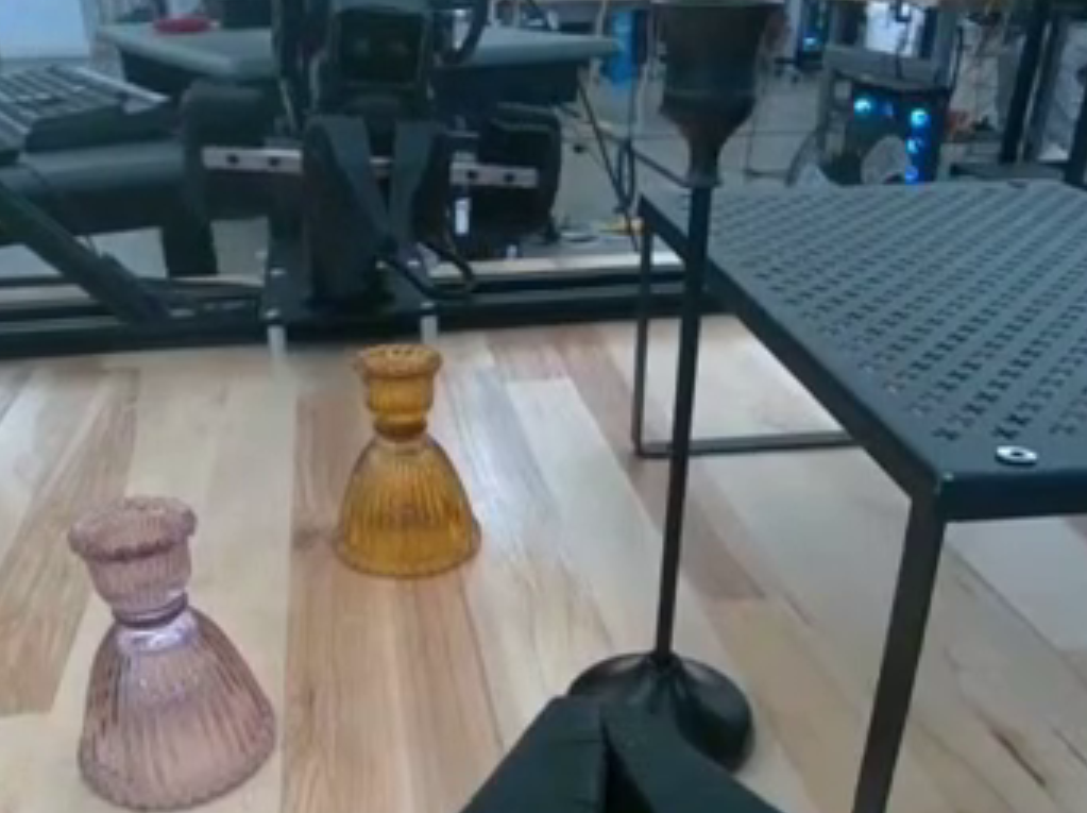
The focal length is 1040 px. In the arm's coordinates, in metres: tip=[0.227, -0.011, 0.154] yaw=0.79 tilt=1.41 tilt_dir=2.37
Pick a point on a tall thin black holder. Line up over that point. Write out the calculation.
Tall thin black holder: pixel (699, 100)
Going straight down, the gripper lands: below the image
Error right in the image ≈ 0.037 m
Error up in the image ≈ 0.194 m
Image right, in the arm's axes = (cos(yaw), sin(yaw)) = (cos(0.79), sin(0.79)) = (0.704, 0.710)
Image up, in the arm's axes = (-sin(yaw), cos(yaw)) = (-0.710, 0.704)
Move = error right × image right + error up × image up = 0.037 × (0.704, 0.710) + 0.194 × (-0.710, 0.704) = (-0.112, 0.163) m
Goal = tip + move = (0.227, -0.011) + (-0.112, 0.163) = (0.115, 0.152) m
Length of the move = √((-0.112)² + 0.163²) = 0.198 m
Lined up to begin with (within 0.02 m)? 0.198 ≥ 0.02, so no
